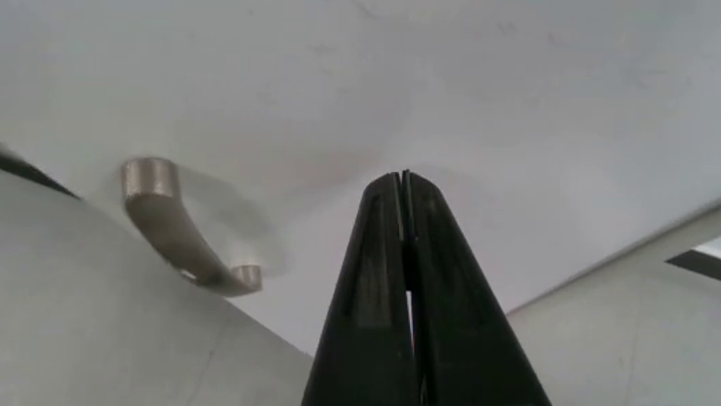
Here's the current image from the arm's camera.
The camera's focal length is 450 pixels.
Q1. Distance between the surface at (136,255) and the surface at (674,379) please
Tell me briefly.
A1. Just about 109.2 cm.

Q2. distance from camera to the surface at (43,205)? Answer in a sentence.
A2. That's 105.5 cm.

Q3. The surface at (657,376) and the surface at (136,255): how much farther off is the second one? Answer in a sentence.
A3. My estimate is 19.1 cm.

